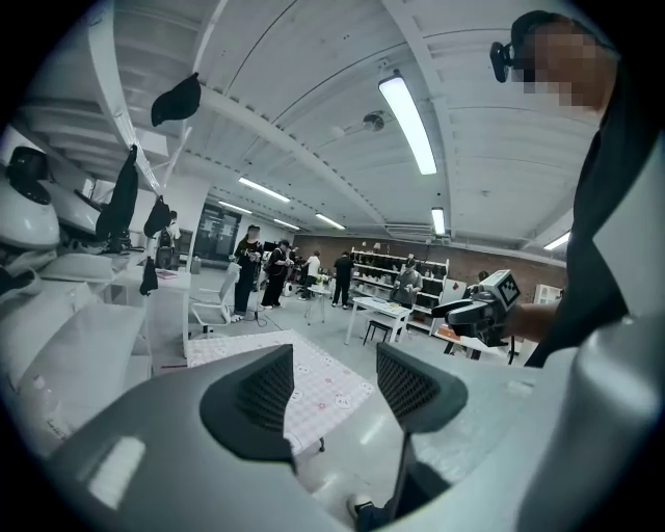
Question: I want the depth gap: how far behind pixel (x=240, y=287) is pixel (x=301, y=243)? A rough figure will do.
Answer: 316 cm, approximately.

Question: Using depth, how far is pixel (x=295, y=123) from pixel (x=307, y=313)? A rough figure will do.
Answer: Looks like 338 cm.

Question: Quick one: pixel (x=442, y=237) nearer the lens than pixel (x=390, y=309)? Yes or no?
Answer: No.

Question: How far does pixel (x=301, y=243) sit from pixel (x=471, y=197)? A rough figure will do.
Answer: Somewhere around 493 cm.

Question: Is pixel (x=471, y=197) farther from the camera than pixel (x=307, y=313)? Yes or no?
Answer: No.

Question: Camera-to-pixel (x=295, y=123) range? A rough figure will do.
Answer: I'd say 156 cm.

